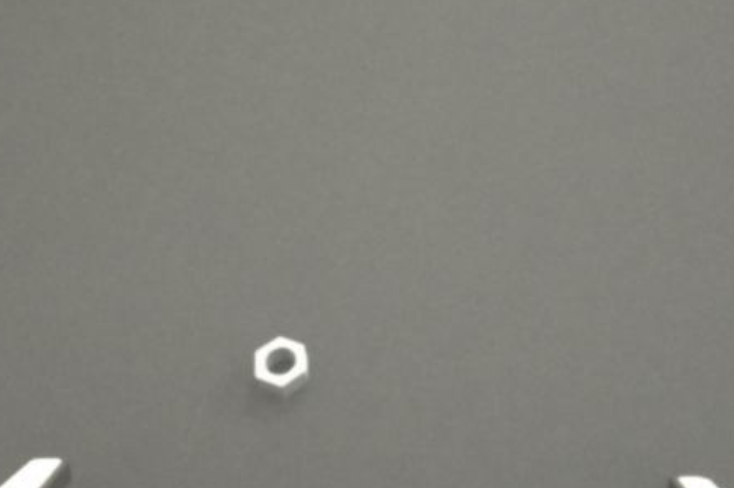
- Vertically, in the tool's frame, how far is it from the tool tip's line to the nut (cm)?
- Roughly 1.1 cm up.
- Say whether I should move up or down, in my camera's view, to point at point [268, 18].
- Up from the camera's view.
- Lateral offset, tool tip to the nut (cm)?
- 1.9 cm left, more or less.
